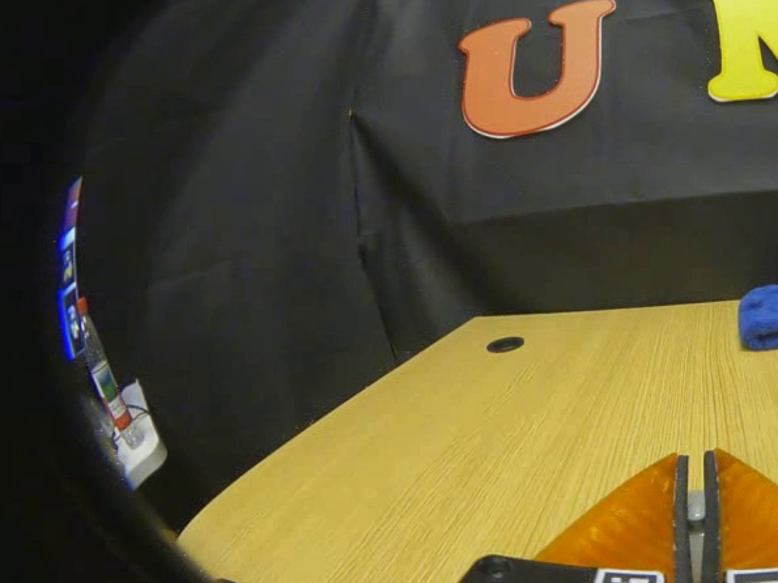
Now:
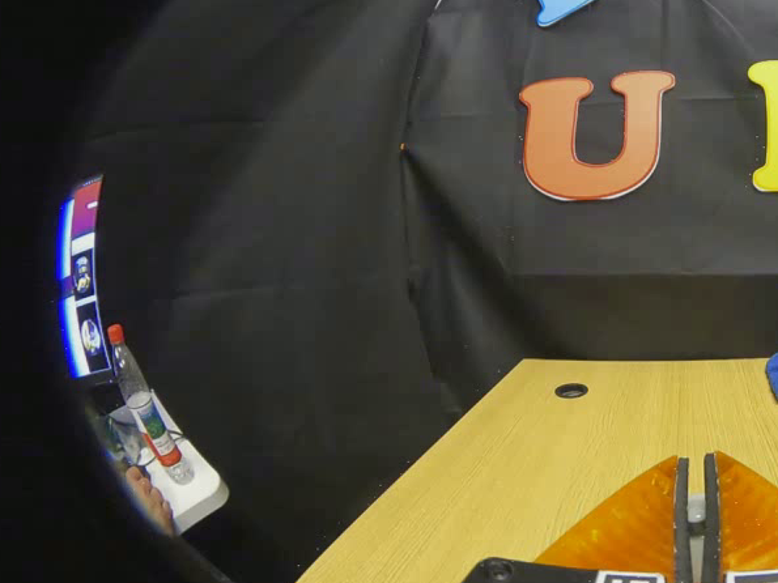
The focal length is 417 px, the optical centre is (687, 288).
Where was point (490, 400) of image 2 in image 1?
[420, 359]
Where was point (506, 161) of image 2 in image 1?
[447, 109]
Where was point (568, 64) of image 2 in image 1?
[507, 9]
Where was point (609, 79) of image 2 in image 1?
[548, 14]
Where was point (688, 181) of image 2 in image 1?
[635, 100]
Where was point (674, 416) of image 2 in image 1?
[608, 367]
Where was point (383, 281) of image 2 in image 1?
[335, 248]
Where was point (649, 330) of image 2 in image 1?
[603, 273]
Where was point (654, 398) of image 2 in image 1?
[594, 347]
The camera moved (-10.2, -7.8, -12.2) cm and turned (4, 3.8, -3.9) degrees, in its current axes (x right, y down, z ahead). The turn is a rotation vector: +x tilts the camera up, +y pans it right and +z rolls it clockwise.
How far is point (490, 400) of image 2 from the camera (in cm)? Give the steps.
In image 1: (420, 359)
Lens distortion: too large to triangulate
Depth ≈ 56.7 cm
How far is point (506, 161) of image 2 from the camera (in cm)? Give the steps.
In image 1: (447, 109)
Lens distortion: too large to triangulate
Depth ≈ 73.3 cm
